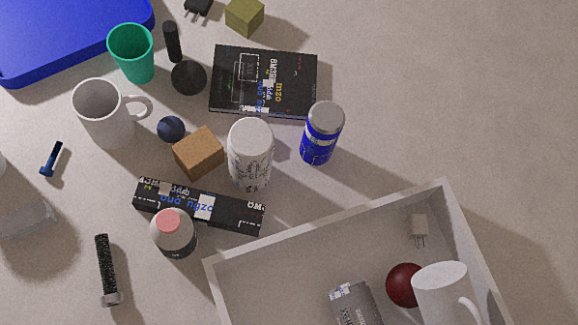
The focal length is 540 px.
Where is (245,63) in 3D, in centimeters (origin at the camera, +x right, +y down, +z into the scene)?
(-7.3, -16.5, 91.4)

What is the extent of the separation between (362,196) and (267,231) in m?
0.164

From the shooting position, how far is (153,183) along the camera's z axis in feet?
2.649

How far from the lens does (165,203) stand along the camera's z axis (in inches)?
31.42

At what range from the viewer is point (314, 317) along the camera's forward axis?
789 millimetres

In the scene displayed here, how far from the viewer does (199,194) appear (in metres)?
0.807

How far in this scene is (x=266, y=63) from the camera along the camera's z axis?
3.012 ft

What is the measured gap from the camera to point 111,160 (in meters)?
0.852

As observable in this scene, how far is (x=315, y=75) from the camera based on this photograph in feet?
3.011

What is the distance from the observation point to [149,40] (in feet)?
2.776

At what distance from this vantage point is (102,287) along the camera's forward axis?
0.769 m

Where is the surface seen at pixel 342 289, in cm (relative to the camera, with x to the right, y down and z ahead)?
(7.5, 17.8, 74.9)

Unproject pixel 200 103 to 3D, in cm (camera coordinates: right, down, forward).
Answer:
(-14.4, -9.5, 89.9)
